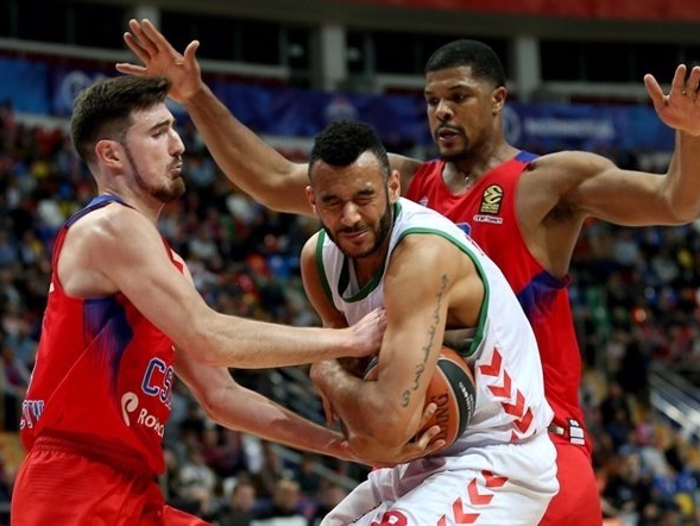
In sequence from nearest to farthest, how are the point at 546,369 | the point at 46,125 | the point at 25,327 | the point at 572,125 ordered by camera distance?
the point at 546,369 < the point at 25,327 < the point at 46,125 < the point at 572,125

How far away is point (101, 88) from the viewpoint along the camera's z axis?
14.3 feet

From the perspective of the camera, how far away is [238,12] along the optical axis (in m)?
24.3

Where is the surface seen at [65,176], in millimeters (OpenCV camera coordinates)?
(-4253, -1290, 17761)

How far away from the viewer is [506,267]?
4.94 meters

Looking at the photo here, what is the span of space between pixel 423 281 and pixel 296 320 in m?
12.0

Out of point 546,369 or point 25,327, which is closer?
point 546,369

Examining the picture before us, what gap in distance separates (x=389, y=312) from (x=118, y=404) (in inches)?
39.6

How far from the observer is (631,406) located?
685 inches

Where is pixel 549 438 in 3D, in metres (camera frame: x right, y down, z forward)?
(0.78, 0.68, 4.57)

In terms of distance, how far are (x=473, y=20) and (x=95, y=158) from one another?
879 inches

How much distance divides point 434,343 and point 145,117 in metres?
1.37

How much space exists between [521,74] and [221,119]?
70.2 ft

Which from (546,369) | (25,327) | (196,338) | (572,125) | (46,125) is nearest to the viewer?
(196,338)

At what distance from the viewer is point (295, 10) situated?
2455 centimetres

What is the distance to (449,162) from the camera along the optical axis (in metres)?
5.31

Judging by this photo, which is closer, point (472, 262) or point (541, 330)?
point (472, 262)

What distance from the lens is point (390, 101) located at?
2302cm

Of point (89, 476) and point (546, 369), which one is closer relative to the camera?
point (89, 476)

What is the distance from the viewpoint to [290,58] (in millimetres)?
25071

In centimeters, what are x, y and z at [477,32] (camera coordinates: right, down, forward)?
(282, -510, 2618)

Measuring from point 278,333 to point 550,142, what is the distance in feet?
67.4

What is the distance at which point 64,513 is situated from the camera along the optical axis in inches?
158
